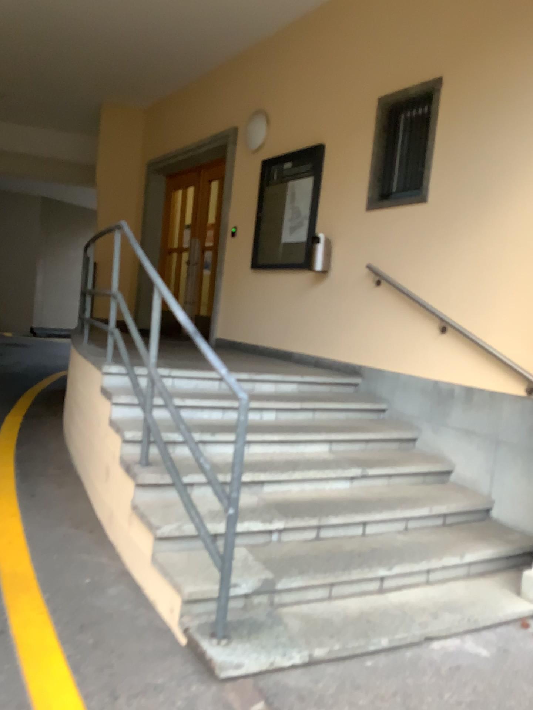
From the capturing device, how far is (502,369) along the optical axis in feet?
12.0

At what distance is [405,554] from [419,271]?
6.79ft

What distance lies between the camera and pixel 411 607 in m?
2.75

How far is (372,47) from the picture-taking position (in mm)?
4777

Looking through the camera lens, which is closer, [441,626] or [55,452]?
[441,626]

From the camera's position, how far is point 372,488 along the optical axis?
3.52 metres

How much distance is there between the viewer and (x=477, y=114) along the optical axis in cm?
391

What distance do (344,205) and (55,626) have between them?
378 centimetres

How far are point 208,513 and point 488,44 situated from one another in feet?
11.3

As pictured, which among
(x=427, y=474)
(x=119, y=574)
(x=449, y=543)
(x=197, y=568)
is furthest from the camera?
(x=427, y=474)

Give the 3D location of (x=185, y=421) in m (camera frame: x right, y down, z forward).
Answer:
(-0.48, 0.45, 3.55)

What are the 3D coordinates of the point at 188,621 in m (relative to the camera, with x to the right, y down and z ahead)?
(-0.32, 1.13, 2.43)

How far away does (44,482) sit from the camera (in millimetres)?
4086

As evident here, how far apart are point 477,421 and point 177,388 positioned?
197 centimetres

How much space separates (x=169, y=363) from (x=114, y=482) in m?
1.76

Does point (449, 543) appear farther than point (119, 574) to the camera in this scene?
Yes

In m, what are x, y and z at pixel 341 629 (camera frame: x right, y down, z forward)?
(0.32, 1.21, 2.51)

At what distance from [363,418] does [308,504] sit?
125 cm

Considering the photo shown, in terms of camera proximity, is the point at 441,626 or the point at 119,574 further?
the point at 119,574

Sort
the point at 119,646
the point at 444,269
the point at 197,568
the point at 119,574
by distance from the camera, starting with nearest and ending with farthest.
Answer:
the point at 119,646
the point at 197,568
the point at 119,574
the point at 444,269

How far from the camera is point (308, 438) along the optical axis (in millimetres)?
3791

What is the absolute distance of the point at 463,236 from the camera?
13.0ft

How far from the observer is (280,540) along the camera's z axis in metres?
2.92
